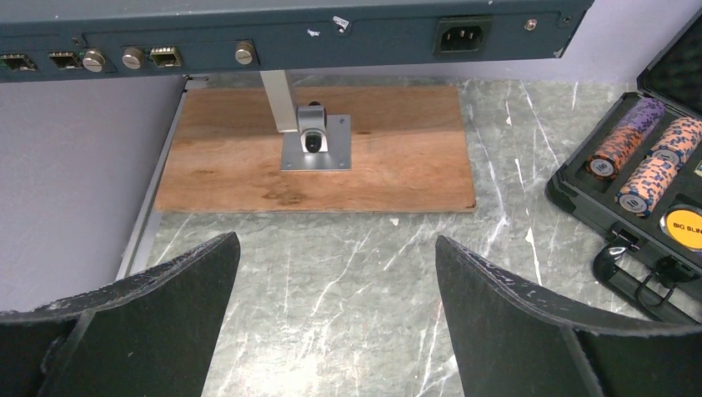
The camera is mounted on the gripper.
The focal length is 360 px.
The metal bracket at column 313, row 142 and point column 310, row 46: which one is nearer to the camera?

point column 310, row 46

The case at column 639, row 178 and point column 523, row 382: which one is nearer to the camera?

point column 523, row 382

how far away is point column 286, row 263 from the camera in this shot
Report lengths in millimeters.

463 mm

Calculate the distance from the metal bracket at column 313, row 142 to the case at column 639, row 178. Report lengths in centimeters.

40.7 cm

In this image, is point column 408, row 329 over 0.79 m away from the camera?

no

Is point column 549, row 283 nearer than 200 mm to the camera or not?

no

